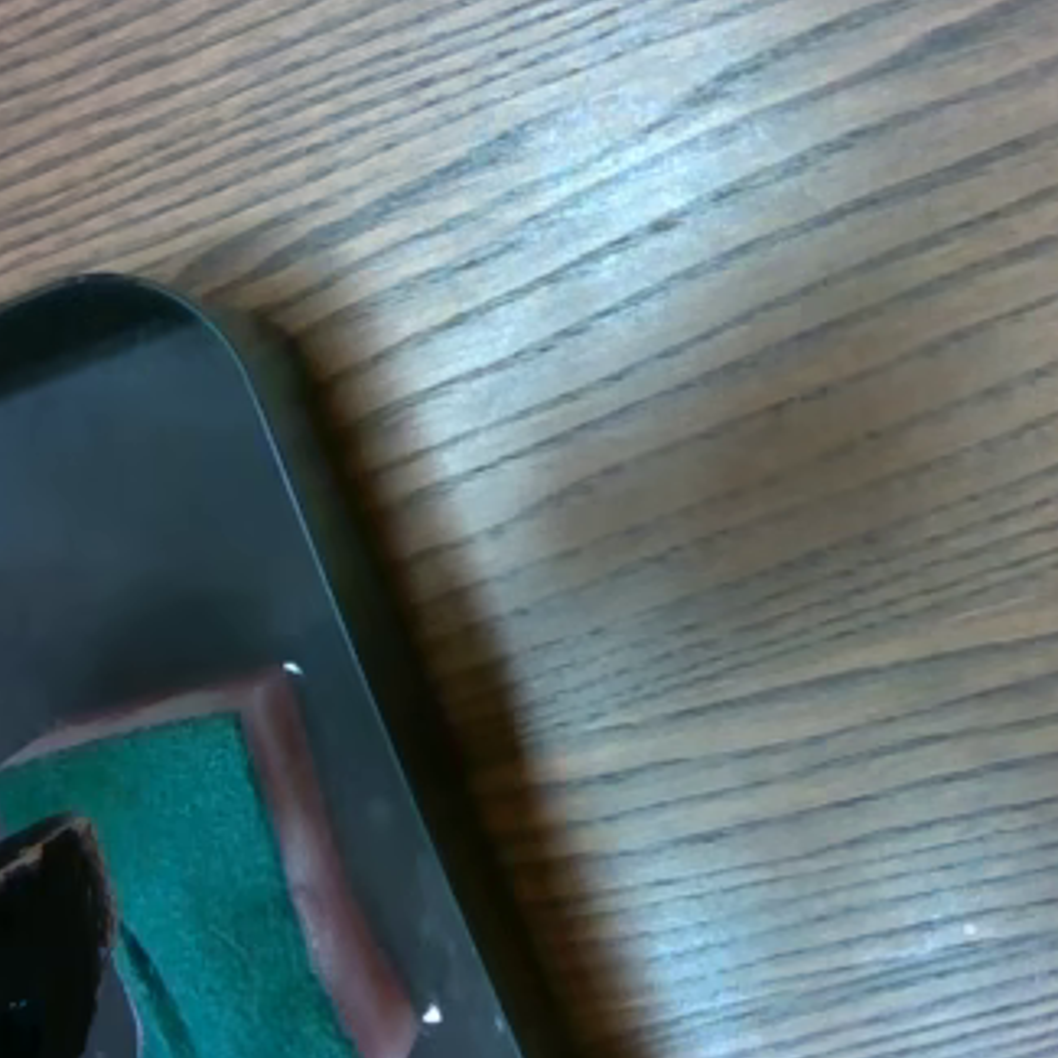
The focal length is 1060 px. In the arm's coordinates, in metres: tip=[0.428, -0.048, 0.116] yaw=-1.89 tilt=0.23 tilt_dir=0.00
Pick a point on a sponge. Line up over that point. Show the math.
Sponge: pixel (268, 994)
Where the gripper would land: (657, 537)
Offset right in the image ~ -0.074 m
Offset up in the image ~ -0.088 m
Image right, in the arm's axes = (cos(yaw), sin(yaw)) = (cos(-1.89), sin(-1.89)) = (-0.314, -0.949)
Image up, in the arm's axes = (-sin(yaw), cos(yaw)) = (0.949, -0.314)
Move = offset right * image right + offset up * image up = -0.074 * (-0.314, -0.949) + (-0.088) * (0.949, -0.314) = (-0.060, 0.098) m
Goal = tip + move = (0.428, -0.048) + (-0.060, 0.098) = (0.368, 0.050) m
Length of the move = sqrt((-0.060)**2 + 0.098**2) = 0.115 m
Already lined up (within 0.02 m)? 0.115 >= 0.02, so no
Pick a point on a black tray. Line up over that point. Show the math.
Black tray: pixel (14, 535)
Where the gripper would land: (657, 537)
Offset right in the image ~ -0.137 m
Offset up in the image ~ -0.003 m
Image right, in the arm's axes = (cos(yaw), sin(yaw)) = (cos(-1.89), sin(-1.89)) = (-0.314, -0.949)
Image up, in the arm's axes = (-sin(yaw), cos(yaw)) = (0.949, -0.314)
Move = offset right * image right + offset up * image up = -0.137 * (-0.314, -0.949) + (-0.003) * (0.949, -0.314) = (0.040, 0.131) m
Goal = tip + move = (0.428, -0.048) + (0.040, 0.131) = (0.468, 0.083) m
Length of the move = sqrt(0.040**2 + 0.131**2) = 0.137 m
Already lined up (within 0.02 m)? 0.137 >= 0.02, so no
